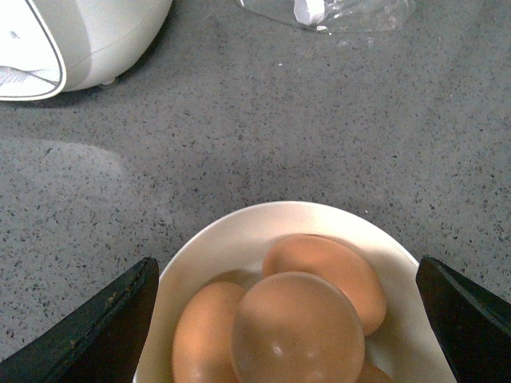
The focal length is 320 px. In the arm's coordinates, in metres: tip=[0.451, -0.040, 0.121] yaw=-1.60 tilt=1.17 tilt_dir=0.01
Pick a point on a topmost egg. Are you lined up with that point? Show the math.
Topmost egg: pixel (297, 330)
Spot straight below the gripper: (281, 270)
Gap right in the picture ≈ 0.004 m
Gap up in the picture ≈ -0.019 m
Picture right, in the arm's axes = (cos(yaw), sin(yaw)) = (cos(-1.60), sin(-1.60)) = (-0.029, -1.000)
Picture up, in the arm's axes = (-sin(yaw), cos(yaw)) = (1.000, -0.029)
Move = gap right * picture right + gap up * picture up = 0.004 * (-0.029, -1.000) + (-0.019) * (1.000, -0.029) = (-0.019, -0.003) m
Target = tip + move = (0.451, -0.040) + (-0.019, -0.003) = (0.432, -0.043) m
Length of the move = sqrt((-0.019)^2 + (-0.003)^2) = 0.019 m
Lined up (within 0.02 m)? 0.019 < 0.02, so yes
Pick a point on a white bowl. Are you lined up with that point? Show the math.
White bowl: pixel (239, 232)
Spot straight below the gripper: (281, 270)
Gap right in the picture ≈ -0.019 m
Gap up in the picture ≈ 0.031 m
Picture right, in the arm's axes = (cos(yaw), sin(yaw)) = (cos(-1.60), sin(-1.60)) = (-0.029, -1.000)
Picture up, in the arm's axes = (-sin(yaw), cos(yaw)) = (1.000, -0.029)
Move = gap right * picture right + gap up * picture up = -0.019 * (-0.029, -1.000) + 0.031 * (1.000, -0.029) = (0.032, 0.018) m
Target = tip + move = (0.451, -0.040) + (0.032, 0.018) = (0.483, -0.022) m
Length of the move = sqrt(0.032^2 + 0.018^2) = 0.037 m
Lined up (within 0.02 m)? 0.037 >= 0.02, so no
